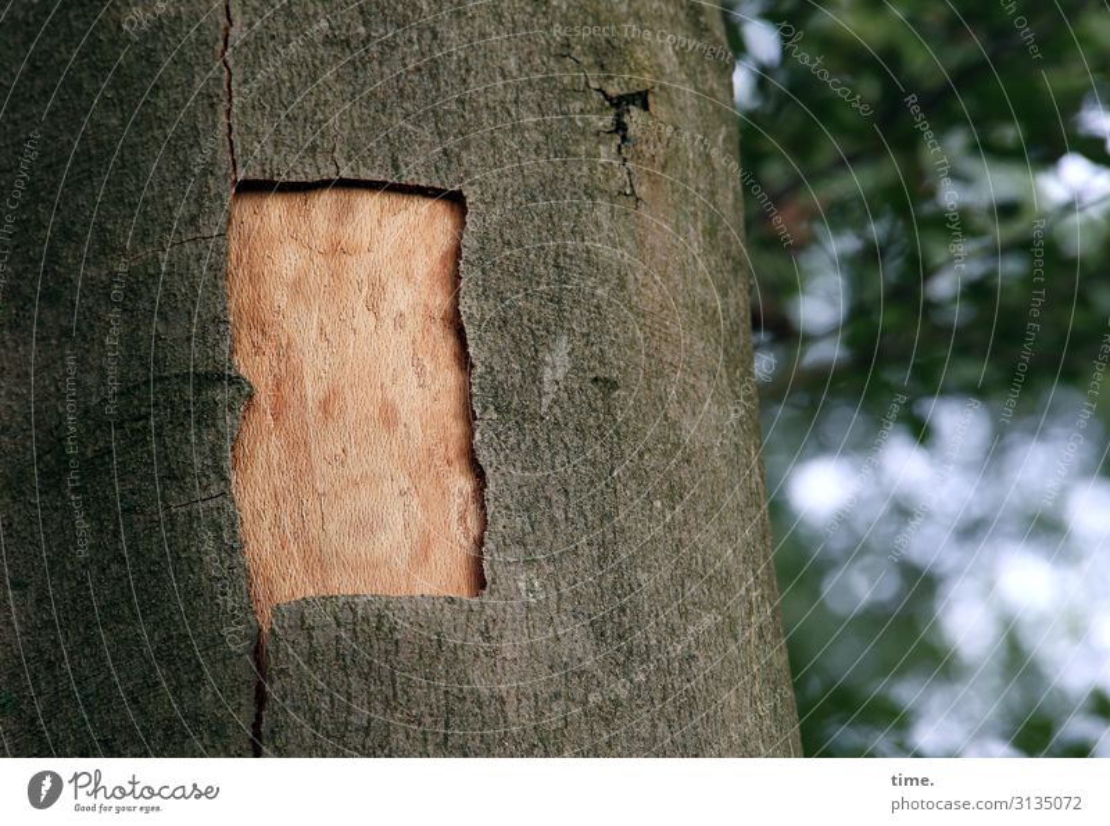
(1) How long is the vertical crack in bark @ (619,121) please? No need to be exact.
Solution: Physically, the vertical crack in bark @ (619,121) is about 8 cm in length.
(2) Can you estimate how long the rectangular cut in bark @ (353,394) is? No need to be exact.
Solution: The object referred to as the rectangular cut in bark @ (353,394) is roughly 19 cm long.
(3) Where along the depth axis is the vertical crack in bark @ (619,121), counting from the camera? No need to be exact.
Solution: From where the picture was taken, the vertical crack in bark @ (619,121) is about 91 cm away.
